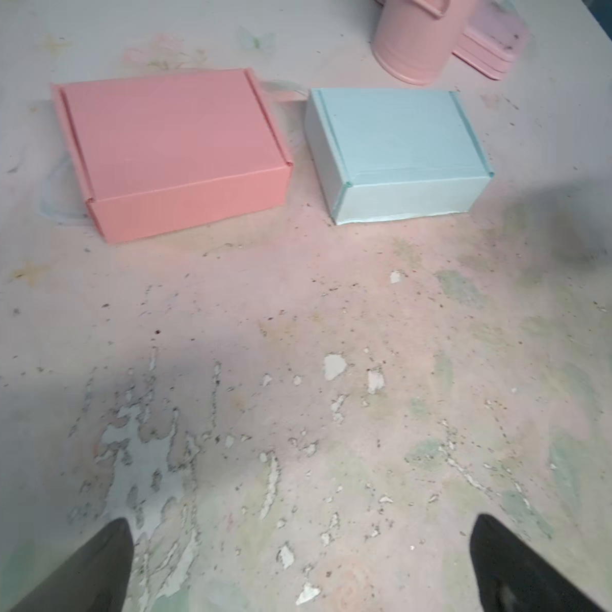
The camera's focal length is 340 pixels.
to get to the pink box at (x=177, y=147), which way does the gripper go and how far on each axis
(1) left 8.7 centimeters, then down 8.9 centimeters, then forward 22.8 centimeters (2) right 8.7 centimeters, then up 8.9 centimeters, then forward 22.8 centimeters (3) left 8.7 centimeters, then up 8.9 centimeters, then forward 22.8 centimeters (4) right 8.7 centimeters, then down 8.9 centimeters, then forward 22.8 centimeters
(3)

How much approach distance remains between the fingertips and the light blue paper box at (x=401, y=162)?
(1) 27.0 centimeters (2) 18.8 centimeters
(1)

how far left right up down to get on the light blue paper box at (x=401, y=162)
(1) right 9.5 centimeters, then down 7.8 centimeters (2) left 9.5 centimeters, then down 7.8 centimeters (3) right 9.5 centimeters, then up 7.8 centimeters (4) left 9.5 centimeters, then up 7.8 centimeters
(3)

